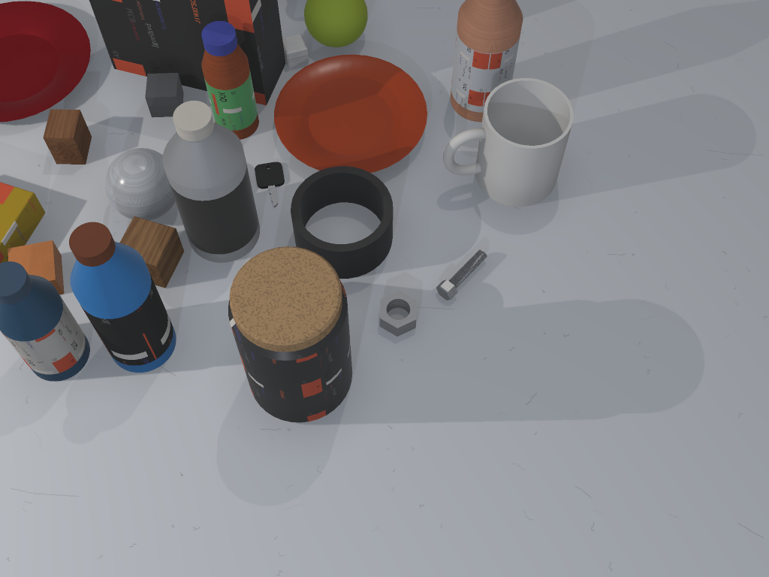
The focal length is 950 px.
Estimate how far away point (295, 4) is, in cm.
102.6
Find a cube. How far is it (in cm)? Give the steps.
Location: (164, 94)
Opposite edges: (164, 73), (164, 116)
Span in the image = 116 - 73 = 43 px
Physical span ≈ 4.2 cm
Distance from the camera = focal length × physical span / span in the image = 950 × 4.2 / 43 = 92.8 cm
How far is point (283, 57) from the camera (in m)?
0.972
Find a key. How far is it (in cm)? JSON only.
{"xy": [269, 178], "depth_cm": 91.2}
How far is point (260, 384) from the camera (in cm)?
73.9
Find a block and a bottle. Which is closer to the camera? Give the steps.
Block: pixel (155, 247), depth ≈ 83.1 cm
Bottle: pixel (120, 299), depth ≈ 71.2 cm
Depths: 71.2 < 83.1
Answer: bottle
